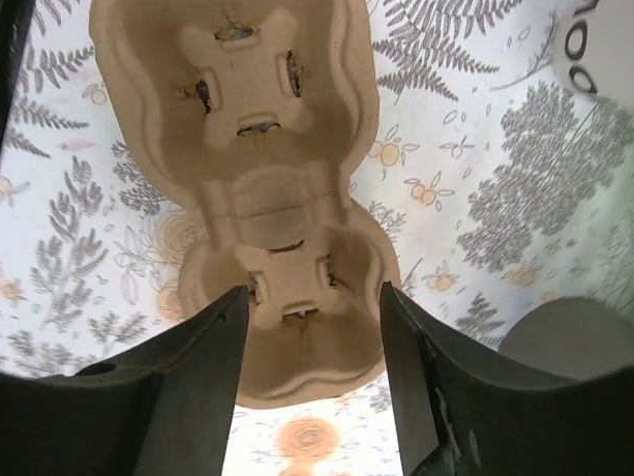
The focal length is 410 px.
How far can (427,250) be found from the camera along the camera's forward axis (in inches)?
10.29

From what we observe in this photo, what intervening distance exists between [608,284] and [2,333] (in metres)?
0.404

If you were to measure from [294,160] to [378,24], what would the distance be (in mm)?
98

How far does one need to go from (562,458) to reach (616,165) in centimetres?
27.9

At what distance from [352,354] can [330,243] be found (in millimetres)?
61

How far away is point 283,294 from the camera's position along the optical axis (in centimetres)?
23.7

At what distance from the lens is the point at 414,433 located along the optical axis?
9.7 centimetres

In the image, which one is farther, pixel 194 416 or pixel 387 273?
pixel 387 273

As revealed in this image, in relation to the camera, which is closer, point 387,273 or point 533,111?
point 387,273

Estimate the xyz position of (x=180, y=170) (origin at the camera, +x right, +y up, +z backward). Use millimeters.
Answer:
(-59, 29, -175)

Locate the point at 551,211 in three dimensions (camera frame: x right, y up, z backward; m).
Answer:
(0.153, 0.017, -0.263)

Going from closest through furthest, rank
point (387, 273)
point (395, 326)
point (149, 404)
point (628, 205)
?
1. point (149, 404)
2. point (395, 326)
3. point (387, 273)
4. point (628, 205)

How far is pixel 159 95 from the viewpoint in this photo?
0.162 meters

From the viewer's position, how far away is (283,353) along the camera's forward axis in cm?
22.5

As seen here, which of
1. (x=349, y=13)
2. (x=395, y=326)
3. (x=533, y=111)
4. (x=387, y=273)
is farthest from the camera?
(x=533, y=111)

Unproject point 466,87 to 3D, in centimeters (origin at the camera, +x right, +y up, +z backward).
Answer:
(8.6, 8.6, -23.3)

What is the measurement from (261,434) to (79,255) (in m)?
0.174

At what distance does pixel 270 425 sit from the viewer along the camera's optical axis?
0.290 metres

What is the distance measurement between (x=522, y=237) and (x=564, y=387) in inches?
9.88

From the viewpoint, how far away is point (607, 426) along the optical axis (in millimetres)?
37

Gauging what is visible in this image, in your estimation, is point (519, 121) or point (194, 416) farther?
point (519, 121)

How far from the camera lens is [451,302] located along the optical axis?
0.275 m

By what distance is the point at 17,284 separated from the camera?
238 mm
